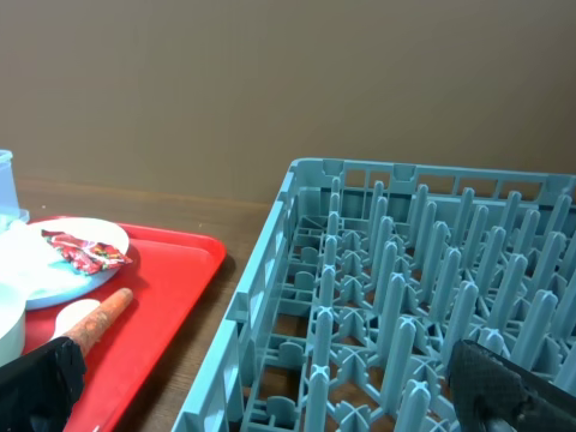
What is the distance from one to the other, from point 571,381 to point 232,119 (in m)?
0.504

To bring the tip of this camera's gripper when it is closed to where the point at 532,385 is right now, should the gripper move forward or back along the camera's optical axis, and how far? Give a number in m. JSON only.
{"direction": "back", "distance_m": 0.023}

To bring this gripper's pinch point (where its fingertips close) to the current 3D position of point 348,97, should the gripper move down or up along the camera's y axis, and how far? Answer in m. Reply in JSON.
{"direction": "up", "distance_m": 0.202}

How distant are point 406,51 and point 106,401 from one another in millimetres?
521

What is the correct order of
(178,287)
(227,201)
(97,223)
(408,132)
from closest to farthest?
(178,287) < (97,223) < (408,132) < (227,201)

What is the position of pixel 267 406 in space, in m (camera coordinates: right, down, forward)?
(-0.015, 0.134, 0.274)

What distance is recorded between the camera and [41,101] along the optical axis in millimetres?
641

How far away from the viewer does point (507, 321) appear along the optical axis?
14.18 inches

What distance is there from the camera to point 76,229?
492 mm

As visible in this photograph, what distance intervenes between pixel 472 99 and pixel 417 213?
7.14 inches

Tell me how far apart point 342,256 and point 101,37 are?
49.3cm

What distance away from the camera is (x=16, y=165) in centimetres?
70.4

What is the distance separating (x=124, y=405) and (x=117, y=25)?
0.537 meters

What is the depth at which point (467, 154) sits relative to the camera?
56.4 cm

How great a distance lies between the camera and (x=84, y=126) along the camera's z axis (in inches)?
25.49

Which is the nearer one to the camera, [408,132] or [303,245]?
[303,245]

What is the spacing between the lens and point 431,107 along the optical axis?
546 mm

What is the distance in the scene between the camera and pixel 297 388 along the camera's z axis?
30.9cm

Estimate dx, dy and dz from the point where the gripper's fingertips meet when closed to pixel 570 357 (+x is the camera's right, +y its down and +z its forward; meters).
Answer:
(0.181, 0.053, 0.156)

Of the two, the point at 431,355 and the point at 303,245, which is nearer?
the point at 431,355

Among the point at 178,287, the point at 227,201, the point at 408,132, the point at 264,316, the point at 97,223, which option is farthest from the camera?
the point at 227,201

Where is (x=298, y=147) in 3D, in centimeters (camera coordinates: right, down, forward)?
(1.5, -10.6, 60.0)

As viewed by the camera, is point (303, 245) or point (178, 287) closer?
point (178, 287)

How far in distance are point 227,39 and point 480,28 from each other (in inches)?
13.10

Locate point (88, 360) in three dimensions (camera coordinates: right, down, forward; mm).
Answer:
(-172, 124, 322)

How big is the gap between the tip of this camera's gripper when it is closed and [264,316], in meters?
0.222

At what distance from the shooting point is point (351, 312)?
1.151ft
